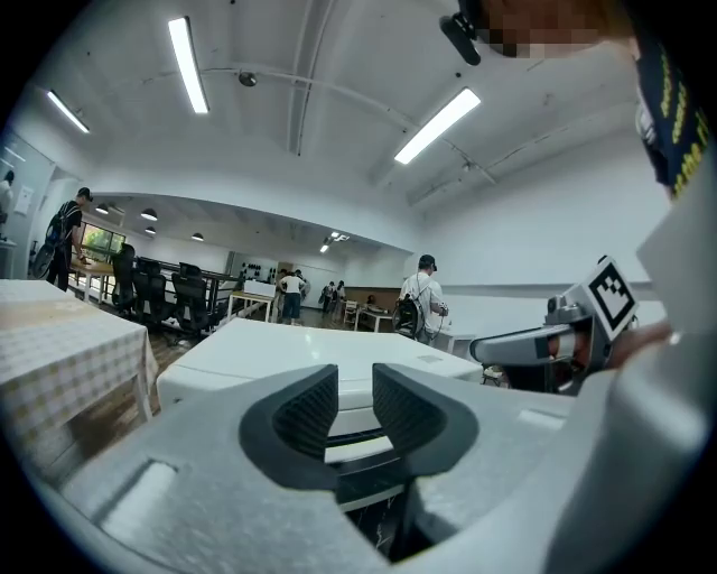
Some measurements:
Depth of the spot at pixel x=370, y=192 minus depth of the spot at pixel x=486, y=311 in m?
0.97m
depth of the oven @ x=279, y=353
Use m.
0.20m
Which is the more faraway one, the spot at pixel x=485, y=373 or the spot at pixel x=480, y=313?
the spot at pixel x=480, y=313
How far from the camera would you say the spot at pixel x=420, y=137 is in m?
1.43m
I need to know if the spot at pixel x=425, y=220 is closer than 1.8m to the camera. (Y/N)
N
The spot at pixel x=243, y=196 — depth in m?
2.29m
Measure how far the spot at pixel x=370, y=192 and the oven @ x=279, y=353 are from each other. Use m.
3.48m
